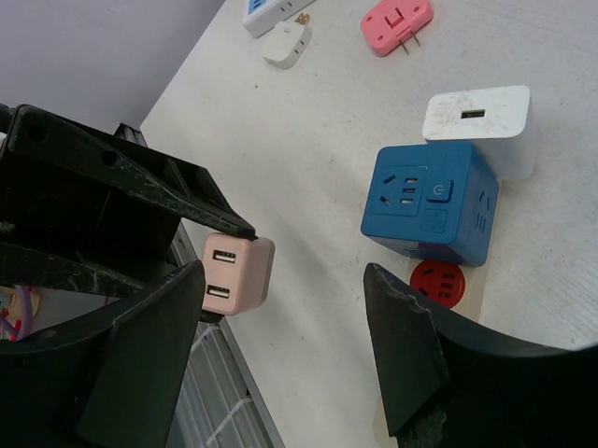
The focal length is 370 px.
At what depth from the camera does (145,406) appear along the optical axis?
93mm

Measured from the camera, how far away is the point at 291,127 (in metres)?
0.434

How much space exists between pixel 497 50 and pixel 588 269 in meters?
0.191

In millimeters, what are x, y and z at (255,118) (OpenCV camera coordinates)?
(-58, -148, 484)

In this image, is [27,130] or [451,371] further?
[27,130]

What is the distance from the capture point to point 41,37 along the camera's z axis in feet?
1.962

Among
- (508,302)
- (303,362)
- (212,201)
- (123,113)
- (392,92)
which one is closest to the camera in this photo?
(212,201)

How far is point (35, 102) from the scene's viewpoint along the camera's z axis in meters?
0.650

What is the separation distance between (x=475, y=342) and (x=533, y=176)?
9.27 inches

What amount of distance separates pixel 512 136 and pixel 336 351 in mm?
211

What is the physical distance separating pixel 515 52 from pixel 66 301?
0.697 metres

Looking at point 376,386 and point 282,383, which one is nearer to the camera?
point 376,386

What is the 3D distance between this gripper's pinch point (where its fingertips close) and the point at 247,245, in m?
0.040

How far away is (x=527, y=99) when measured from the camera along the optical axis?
189 millimetres

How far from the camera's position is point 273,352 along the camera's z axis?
1.152 feet

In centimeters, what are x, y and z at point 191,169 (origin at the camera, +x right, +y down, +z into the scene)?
(-6.9, -3.9, 23.5)

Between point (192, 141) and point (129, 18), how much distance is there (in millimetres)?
279

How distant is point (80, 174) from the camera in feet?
0.592

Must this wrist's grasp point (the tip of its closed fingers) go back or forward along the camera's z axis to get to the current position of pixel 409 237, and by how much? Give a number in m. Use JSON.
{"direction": "forward", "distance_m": 0.055}

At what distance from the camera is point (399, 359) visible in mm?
99

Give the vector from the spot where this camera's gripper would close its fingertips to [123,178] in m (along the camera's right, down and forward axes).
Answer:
(-0.082, -0.042, 0.034)

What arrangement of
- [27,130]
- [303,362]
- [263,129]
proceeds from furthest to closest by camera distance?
[263,129]
[303,362]
[27,130]

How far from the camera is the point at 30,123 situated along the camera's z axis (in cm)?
16.8

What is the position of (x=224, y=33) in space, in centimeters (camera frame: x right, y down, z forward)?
(-12.5, -33.1, 61.2)

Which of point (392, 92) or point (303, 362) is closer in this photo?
point (303, 362)

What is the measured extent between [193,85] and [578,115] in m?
0.555

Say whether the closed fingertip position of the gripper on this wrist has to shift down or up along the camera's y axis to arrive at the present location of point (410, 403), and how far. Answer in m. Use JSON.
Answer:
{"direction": "down", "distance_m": 0.026}
